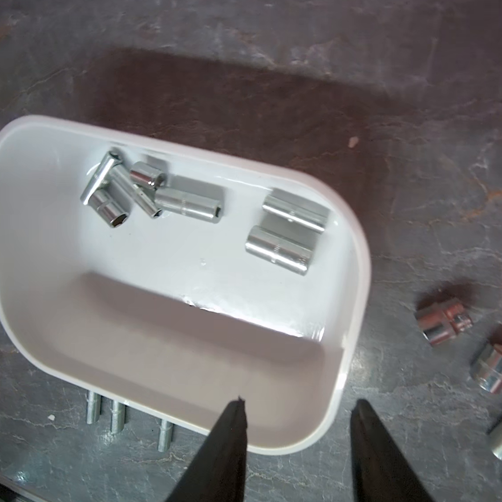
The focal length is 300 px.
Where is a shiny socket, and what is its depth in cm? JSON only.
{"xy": [277, 206], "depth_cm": 21.8}
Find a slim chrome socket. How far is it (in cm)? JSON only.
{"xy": [268, 245], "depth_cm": 22.5}
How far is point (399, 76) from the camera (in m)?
0.187
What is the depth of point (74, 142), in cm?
20.6
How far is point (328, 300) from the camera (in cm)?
22.3
